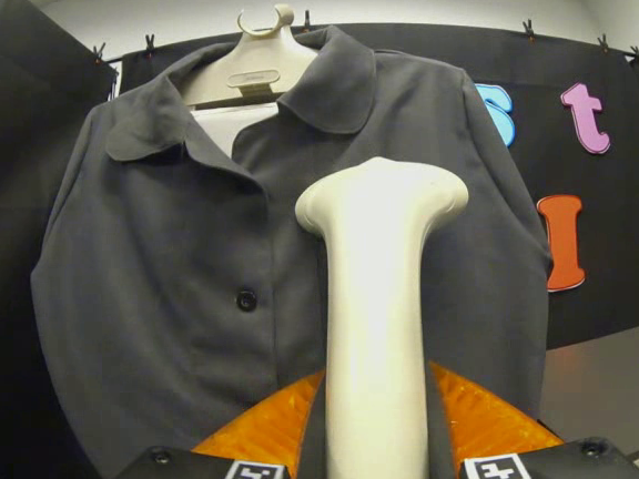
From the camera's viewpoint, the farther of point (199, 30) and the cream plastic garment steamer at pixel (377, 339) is point (199, 30).
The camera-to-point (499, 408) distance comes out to 95 mm.
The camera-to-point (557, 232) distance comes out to 922 mm.
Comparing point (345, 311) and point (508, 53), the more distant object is point (508, 53).
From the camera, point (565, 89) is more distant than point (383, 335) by 845 mm.
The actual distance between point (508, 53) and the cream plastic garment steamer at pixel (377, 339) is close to 1357 mm.
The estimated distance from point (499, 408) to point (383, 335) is 50 mm.
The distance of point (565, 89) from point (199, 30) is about 1743 mm.
